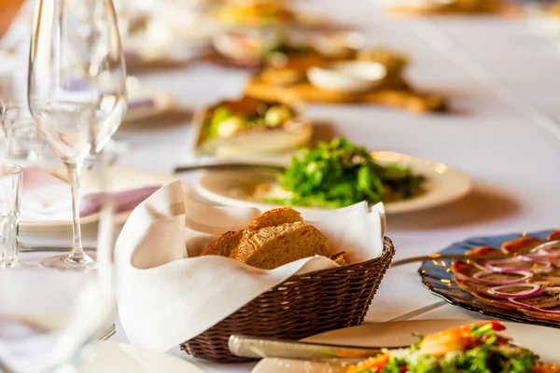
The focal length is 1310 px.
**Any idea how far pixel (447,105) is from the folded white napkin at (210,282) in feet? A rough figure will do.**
4

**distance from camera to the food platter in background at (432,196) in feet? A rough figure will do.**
5

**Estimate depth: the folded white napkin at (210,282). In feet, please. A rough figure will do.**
3

